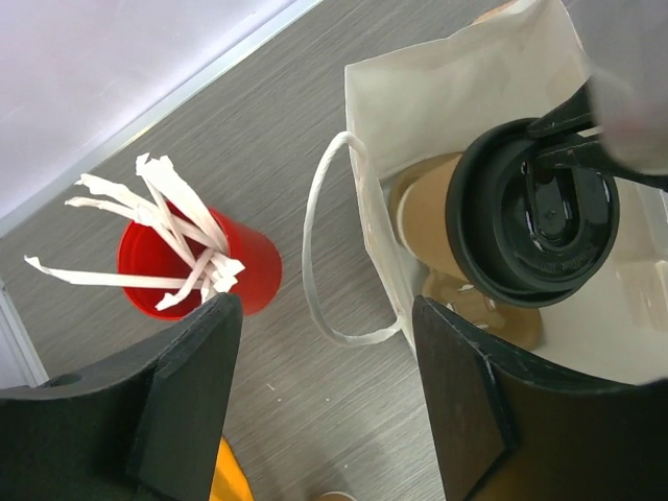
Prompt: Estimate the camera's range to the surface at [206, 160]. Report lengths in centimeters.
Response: Looks like 52.3 cm.

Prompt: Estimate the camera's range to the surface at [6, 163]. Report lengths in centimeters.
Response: 51.1 cm from the camera.

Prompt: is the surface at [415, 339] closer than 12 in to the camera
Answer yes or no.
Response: Yes

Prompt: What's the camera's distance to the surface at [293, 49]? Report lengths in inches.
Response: About 20.7 in from the camera.

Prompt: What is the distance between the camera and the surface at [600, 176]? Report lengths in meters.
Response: The depth is 0.179 m.

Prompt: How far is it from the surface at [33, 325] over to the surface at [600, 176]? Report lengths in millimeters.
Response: Just about 635 mm.

